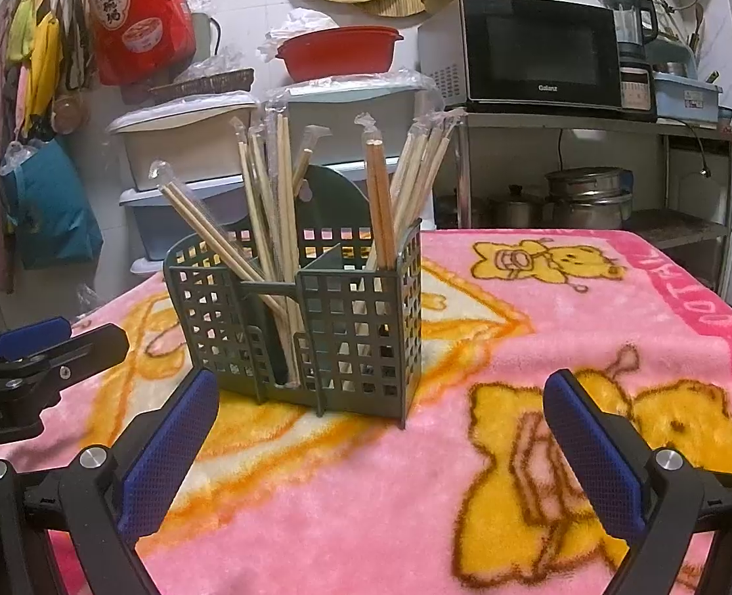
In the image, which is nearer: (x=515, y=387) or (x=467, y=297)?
(x=515, y=387)

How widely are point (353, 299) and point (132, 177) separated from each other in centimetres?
81.1

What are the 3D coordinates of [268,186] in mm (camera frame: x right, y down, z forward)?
(-69, -77, 271)

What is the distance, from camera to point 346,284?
0.750ft

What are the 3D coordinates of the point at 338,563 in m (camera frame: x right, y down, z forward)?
(-0.014, 0.128, 0.162)

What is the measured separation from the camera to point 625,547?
0.137 m

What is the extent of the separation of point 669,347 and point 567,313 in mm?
121

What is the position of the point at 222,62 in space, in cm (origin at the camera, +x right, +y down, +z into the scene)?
(-32.5, -51.2, 74.4)

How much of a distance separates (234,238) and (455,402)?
219mm

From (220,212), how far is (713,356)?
0.866 metres

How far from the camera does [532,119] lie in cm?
77.2

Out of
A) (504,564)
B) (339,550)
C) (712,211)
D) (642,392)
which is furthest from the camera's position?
(712,211)

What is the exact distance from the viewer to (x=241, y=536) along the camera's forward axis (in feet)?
0.586

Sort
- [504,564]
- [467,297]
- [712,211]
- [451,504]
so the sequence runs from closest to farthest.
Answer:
[504,564], [451,504], [467,297], [712,211]

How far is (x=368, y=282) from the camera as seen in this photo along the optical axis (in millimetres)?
224

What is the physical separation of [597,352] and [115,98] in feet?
4.143

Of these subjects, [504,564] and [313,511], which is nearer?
[504,564]

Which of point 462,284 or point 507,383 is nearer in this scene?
point 507,383

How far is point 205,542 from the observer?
17.3 centimetres

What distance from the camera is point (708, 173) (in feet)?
2.810

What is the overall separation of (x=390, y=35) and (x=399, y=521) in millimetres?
891

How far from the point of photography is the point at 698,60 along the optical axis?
3.530ft

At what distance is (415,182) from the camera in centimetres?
25.1
